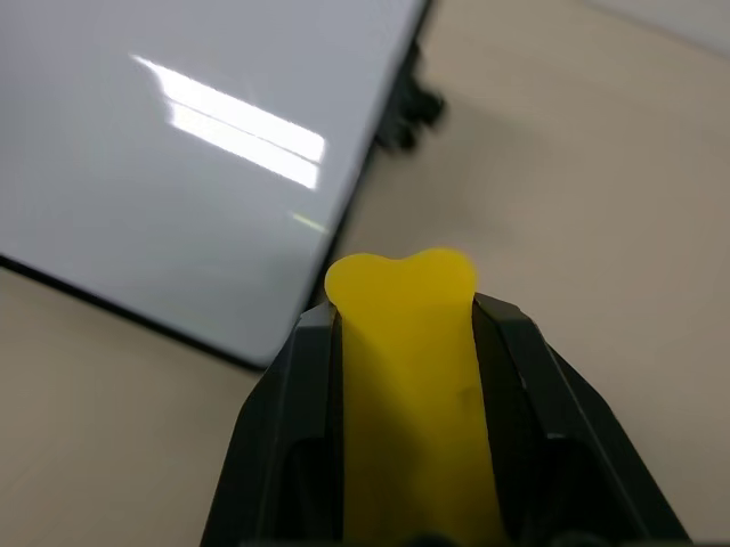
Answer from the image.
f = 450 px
Between the eraser at (403, 375) and the point at (457, 462), the distance is 0.018 m.
Seen from the camera, the eraser at (403, 375) lies at a depth of 0.087 m.
The distance from the camera to the point at (331, 301) is 0.092 m.
The point at (424, 268) sits 0.096 m from the camera.
The point at (367, 349) lies at roughly 0.088 m from the camera.
Straight-line distance, the point at (424, 268) to the point at (331, 301): 0.021 m.
